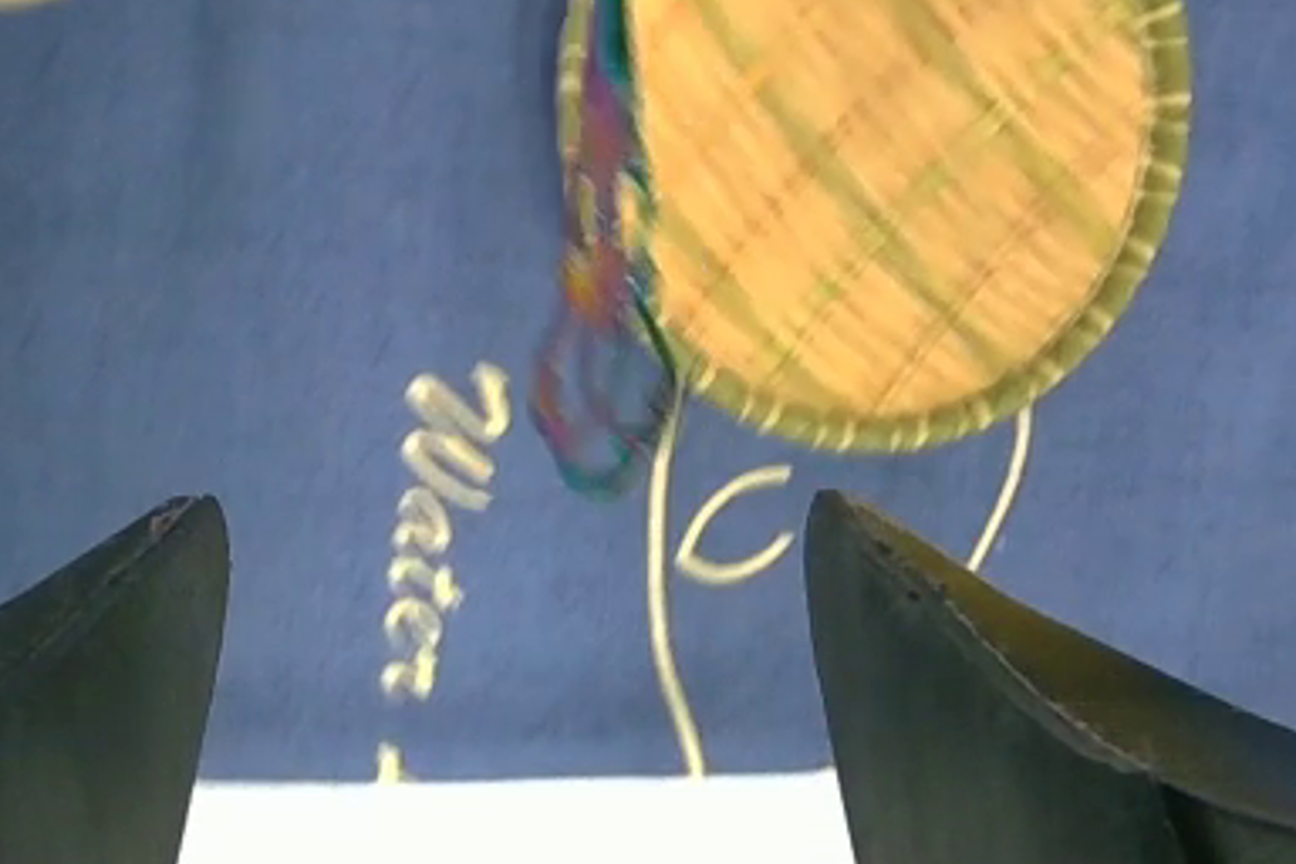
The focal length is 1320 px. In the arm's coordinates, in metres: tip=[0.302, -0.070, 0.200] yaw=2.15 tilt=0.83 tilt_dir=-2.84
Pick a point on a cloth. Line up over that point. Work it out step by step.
Cloth: at (204, 183)
Spot straight below the gripper: (311, 380)
Offset right in the image: about -0.025 m
Offset up in the image: about 0.047 m
Image right, in the arm's axes = (cos(yaw), sin(yaw)) = (cos(2.15), sin(2.15)) = (-0.547, 0.837)
Image up, in the arm's axes = (-sin(yaw), cos(yaw)) = (-0.837, -0.547)
Move = offset right * image right + offset up * image up = -0.025 * (-0.547, 0.837) + 0.047 * (-0.837, -0.547) = (-0.026, -0.047) m
New position = tip + move = (0.302, -0.070) + (-0.026, -0.047) = (0.276, -0.117) m
Distance to move = sqrt((-0.026)^2 + (-0.047)^2) = 0.054 m
Already lined up (within 0.02 m)? 0.054 >= 0.02, so no
